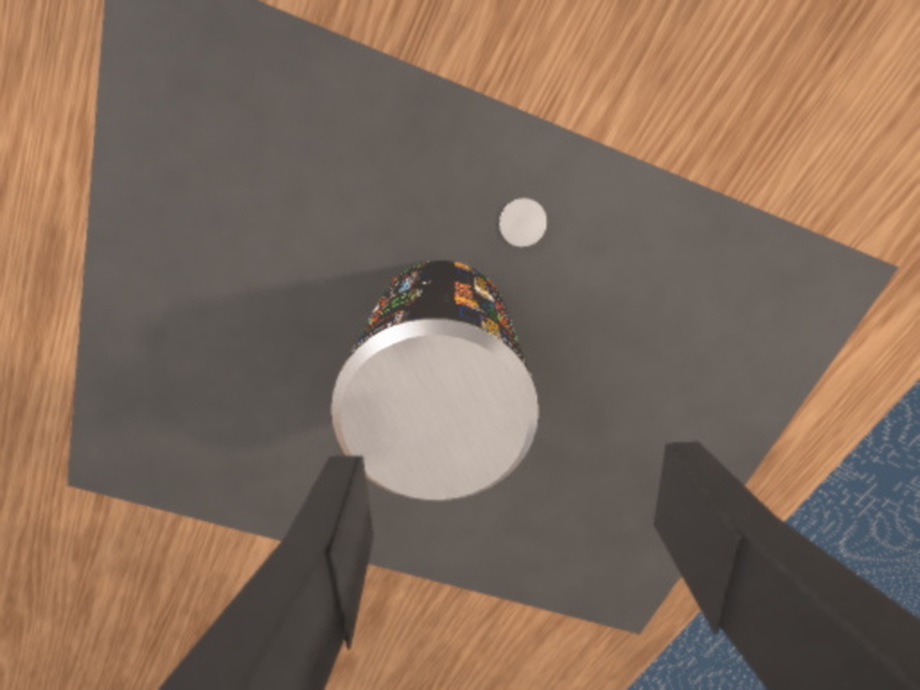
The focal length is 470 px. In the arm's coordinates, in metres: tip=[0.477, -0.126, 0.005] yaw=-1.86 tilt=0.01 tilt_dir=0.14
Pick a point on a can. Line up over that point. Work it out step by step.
Can: pixel (437, 387)
Spot straight below the gripper: (492, 377)
Gap right in the picture ~ -0.019 m
Gap up in the picture ~ -0.004 m
Picture right, in the arm's axes = (cos(yaw), sin(yaw)) = (cos(-1.86), sin(-1.86)) = (-0.285, -0.958)
Picture up, in the arm's axes = (-sin(yaw), cos(yaw)) = (0.958, -0.285)
Move = gap right * picture right + gap up * picture up = -0.019 * (-0.285, -0.958) + (-0.004) * (0.958, -0.285) = (0.002, 0.019) m
Target = tip + move = (0.477, -0.126) + (0.002, 0.019) = (0.479, -0.107) m
Length of the move = sqrt(0.002**2 + 0.019**2) = 0.019 m
Lined up before moving (within 0.02 m)? 0.019 < 0.02, so yes
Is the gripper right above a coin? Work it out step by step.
Coin: pixel (523, 221)
Spot straight below the gripper: (492, 377)
Gap right in the picture ~ 0.025 m
Gap up in the picture ~ 0.038 m
Picture right, in the arm's axes = (cos(yaw), sin(yaw)) = (cos(-1.86), sin(-1.86)) = (-0.285, -0.958)
Picture up, in the arm's axes = (-sin(yaw), cos(yaw)) = (0.958, -0.285)
Move = gap right * picture right + gap up * picture up = 0.025 * (-0.285, -0.958) + 0.038 * (0.958, -0.285) = (0.029, -0.035) m
Target = tip + move = (0.477, -0.126) + (0.029, -0.035) = (0.506, -0.161) m
Length of the move = sqrt(0.029**2 + (-0.035)**2) = 0.045 m
Lined up (within 0.02 m)? 0.045 >= 0.02, so no
